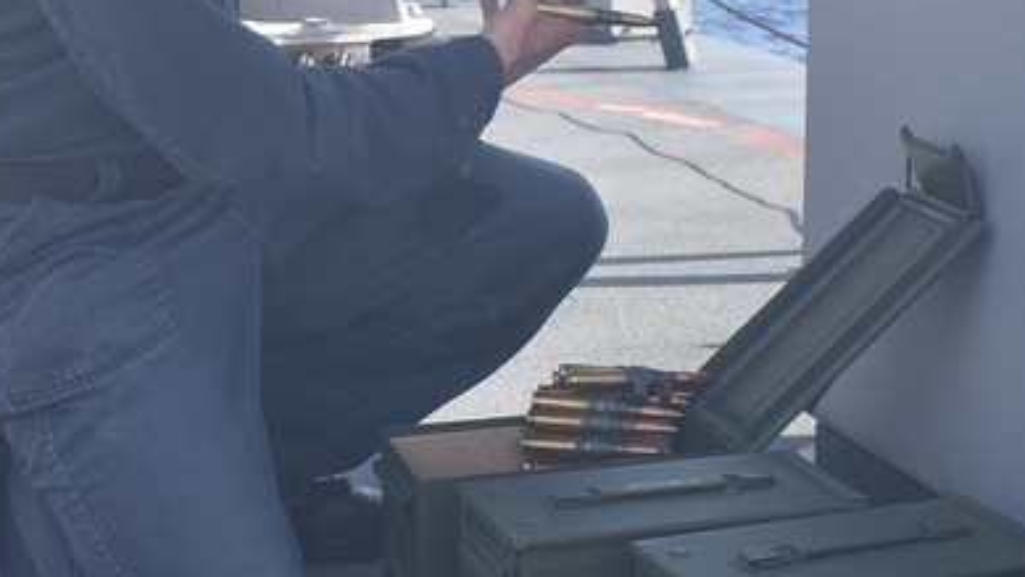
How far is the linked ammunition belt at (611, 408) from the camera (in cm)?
373.8
